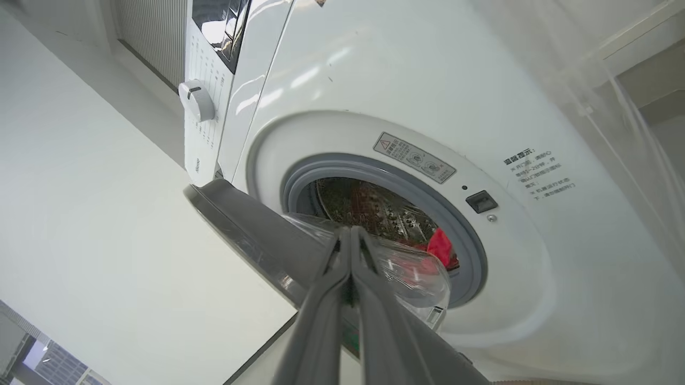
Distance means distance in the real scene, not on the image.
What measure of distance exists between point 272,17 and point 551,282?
1.174 ft

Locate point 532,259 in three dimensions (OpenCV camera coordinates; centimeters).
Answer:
(19.2, 6.7, 25.8)

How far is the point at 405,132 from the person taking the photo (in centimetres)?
24.0

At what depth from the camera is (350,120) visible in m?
0.26

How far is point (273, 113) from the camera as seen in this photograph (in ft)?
0.95

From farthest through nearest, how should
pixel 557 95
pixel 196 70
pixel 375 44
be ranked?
pixel 196 70, pixel 375 44, pixel 557 95

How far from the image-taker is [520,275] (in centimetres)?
28.2

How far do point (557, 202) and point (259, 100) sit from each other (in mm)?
292

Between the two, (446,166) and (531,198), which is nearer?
(531,198)

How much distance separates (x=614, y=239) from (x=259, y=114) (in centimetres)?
34.4

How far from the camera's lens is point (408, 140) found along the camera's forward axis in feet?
0.80

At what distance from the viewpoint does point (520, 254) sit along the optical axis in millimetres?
264

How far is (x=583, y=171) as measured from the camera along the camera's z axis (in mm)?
168

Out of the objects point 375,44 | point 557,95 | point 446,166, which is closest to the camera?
point 557,95

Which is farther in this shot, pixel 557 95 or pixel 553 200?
pixel 553 200

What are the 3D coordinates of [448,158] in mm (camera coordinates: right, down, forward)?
(96, -31, 234)

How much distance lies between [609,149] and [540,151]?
0.140ft

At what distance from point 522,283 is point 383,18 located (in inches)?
11.94

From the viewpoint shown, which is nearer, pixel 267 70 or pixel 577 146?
pixel 577 146

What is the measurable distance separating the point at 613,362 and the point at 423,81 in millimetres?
371

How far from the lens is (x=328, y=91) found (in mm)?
236

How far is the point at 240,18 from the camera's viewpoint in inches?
9.24

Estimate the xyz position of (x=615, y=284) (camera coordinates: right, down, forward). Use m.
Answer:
(0.229, 0.076, 0.208)
